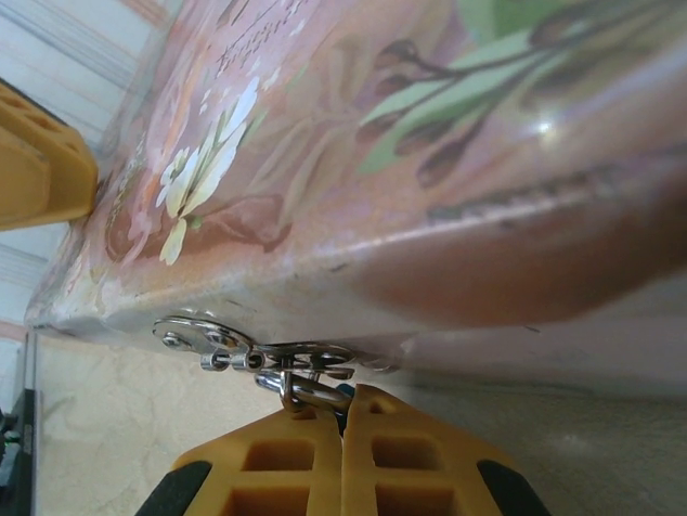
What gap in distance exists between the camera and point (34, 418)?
428 millimetres

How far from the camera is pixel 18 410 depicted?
45.0cm

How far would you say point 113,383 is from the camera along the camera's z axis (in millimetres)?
303

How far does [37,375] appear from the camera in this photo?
1.640 feet

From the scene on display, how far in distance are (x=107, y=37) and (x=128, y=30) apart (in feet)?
0.100

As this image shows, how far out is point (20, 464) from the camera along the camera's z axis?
37.1cm

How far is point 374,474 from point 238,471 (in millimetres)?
20

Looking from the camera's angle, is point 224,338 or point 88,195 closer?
point 224,338

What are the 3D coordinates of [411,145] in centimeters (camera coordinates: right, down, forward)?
(0.7, -1.1, 4.2)

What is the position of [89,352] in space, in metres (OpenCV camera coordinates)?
(-0.227, 0.085, 0.376)

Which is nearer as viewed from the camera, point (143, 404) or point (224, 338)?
point (224, 338)

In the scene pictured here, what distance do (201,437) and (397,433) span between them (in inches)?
5.95

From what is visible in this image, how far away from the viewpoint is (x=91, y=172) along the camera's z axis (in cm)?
13.1

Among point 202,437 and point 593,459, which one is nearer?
point 593,459

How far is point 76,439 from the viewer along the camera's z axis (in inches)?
12.52

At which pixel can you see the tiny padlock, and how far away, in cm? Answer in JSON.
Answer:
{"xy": [312, 388], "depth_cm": 8.1}

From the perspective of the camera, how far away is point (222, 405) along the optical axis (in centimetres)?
18.9

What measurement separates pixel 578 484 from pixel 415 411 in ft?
0.127
